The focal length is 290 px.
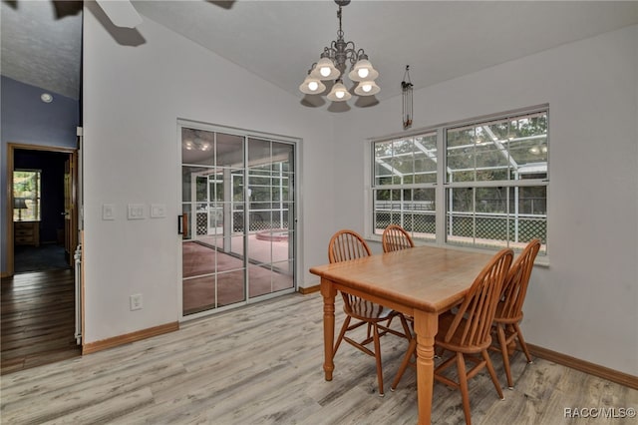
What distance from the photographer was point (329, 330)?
1931mm

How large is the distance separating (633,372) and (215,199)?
12.0 feet

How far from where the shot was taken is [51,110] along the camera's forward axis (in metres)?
4.78

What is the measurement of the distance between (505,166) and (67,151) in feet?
21.1

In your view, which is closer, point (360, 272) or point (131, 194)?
point (360, 272)

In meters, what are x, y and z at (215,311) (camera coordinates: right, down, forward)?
(-1.13, 1.08, 3.13)

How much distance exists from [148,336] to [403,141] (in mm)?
3310

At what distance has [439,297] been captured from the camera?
141 centimetres

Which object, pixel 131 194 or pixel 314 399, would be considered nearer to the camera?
pixel 314 399

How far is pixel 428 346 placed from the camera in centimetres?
138

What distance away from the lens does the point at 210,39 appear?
2.76 metres

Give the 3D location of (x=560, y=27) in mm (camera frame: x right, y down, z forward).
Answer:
(1696, -1297, 2010)

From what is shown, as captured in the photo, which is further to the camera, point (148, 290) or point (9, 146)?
point (9, 146)

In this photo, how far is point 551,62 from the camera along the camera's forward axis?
2213 millimetres

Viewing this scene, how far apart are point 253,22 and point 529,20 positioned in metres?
2.10

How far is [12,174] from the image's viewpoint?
4.47 m

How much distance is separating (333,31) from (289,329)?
271 cm

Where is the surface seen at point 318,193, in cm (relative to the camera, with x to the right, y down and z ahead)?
(-1, -27, 391)

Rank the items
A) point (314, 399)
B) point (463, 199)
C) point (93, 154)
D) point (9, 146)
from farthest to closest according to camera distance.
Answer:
point (9, 146), point (463, 199), point (93, 154), point (314, 399)

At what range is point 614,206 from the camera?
1.97m

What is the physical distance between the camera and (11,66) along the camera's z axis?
4.04 m

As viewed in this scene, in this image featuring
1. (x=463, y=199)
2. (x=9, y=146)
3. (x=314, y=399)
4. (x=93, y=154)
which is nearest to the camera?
(x=314, y=399)

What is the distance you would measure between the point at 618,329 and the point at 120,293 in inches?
150
